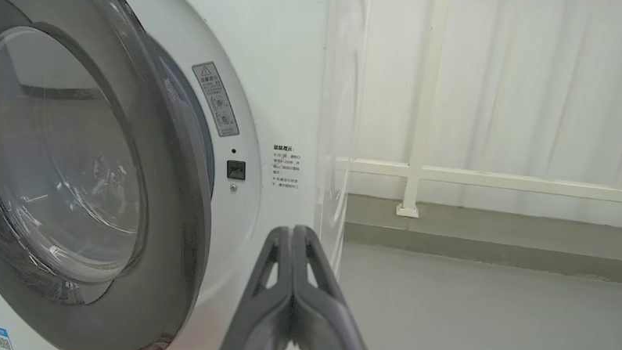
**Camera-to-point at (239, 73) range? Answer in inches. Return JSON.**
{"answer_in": 14.9}

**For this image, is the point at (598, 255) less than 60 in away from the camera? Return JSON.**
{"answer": true}

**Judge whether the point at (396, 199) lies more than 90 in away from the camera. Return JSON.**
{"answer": false}

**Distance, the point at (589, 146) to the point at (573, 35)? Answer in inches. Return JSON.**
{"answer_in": 12.8}

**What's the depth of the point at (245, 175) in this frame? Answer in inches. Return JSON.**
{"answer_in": 16.9}

